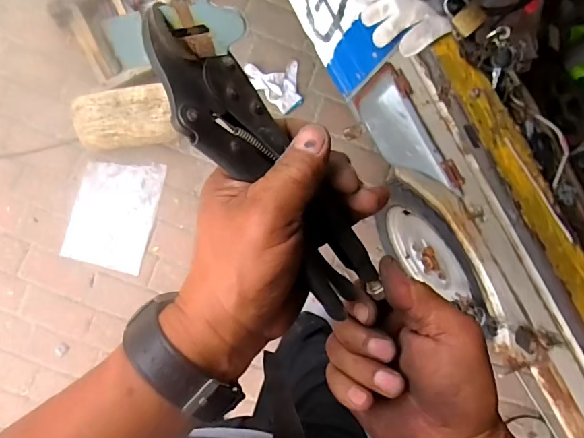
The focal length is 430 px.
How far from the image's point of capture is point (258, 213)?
215mm

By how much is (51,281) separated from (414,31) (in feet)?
3.513

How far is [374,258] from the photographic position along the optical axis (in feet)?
4.547

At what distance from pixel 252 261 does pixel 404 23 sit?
0.557m

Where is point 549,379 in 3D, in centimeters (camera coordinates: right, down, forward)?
(55.6, 35.0, 101.5)

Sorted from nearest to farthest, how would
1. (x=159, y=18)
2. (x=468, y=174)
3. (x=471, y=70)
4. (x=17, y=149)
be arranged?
1. (x=159, y=18)
2. (x=471, y=70)
3. (x=468, y=174)
4. (x=17, y=149)

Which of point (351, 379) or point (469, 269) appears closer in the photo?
point (351, 379)

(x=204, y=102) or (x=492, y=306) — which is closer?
(x=204, y=102)

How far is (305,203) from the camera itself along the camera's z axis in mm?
230

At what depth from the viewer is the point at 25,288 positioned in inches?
44.68

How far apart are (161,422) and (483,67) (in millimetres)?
633

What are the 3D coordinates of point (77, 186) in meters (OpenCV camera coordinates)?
(-0.585, -0.088, 1.126)

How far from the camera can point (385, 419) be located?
0.919 feet

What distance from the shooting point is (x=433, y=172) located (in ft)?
2.613

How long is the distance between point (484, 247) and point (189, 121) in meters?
0.698

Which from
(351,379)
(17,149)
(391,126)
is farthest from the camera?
(17,149)

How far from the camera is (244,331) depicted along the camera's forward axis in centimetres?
22.3

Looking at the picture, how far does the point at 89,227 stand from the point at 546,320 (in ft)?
3.430

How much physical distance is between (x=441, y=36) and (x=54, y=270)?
107.8 centimetres

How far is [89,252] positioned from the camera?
1.132 meters

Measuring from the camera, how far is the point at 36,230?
3.701ft

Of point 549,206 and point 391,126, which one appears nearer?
point 549,206

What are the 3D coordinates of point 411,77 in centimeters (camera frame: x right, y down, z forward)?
(18.8, -22.7, 71.5)
